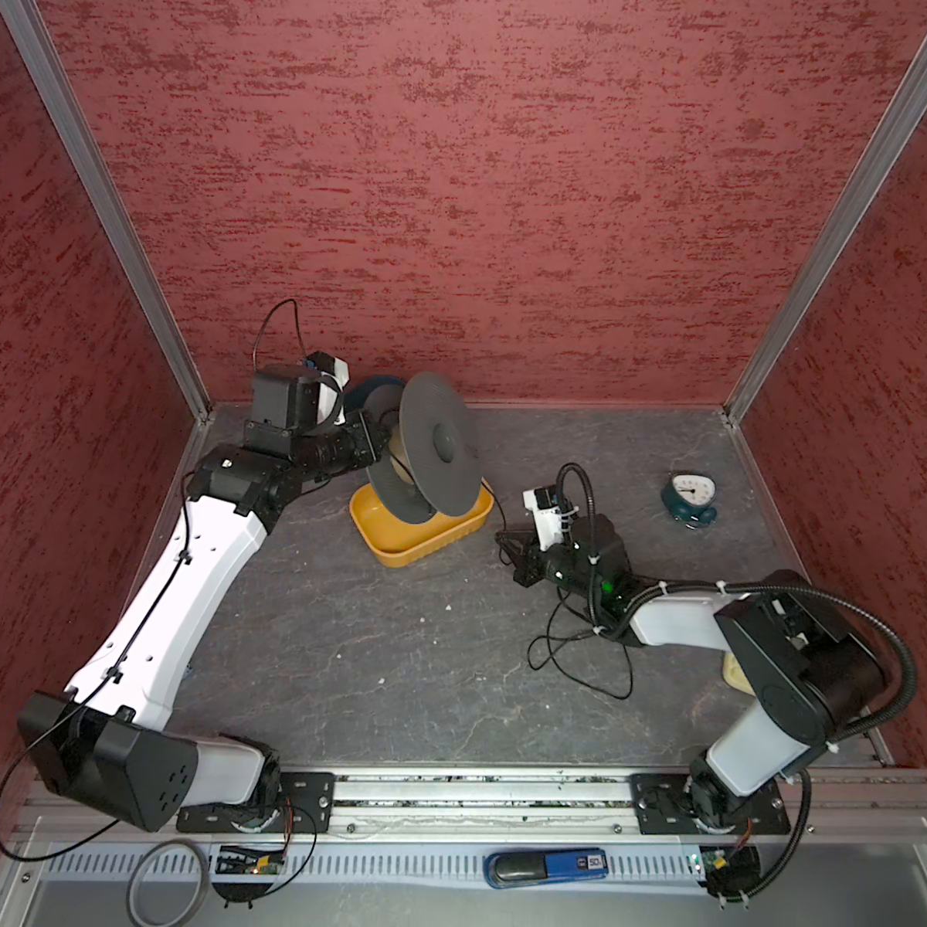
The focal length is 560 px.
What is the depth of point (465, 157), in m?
0.850
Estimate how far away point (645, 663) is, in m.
0.889
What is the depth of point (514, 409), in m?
1.254
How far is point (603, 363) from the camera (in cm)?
117.8
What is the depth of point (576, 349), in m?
1.151
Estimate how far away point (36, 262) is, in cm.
77.4
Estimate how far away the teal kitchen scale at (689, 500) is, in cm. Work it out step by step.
Edges: (689, 471), (689, 528)
True size ≈ 11.0 cm
Size in the image = 528 - 471 = 57 px
Depth = focal length · true size / size in the image = 560 · 11.0 / 57 = 108.1 cm
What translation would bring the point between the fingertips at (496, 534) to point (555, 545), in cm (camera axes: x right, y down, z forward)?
8.1, 0.5, -8.0
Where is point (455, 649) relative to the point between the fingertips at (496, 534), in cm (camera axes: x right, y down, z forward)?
-6.7, 18.2, -1.0
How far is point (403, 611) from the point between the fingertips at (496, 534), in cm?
20.6
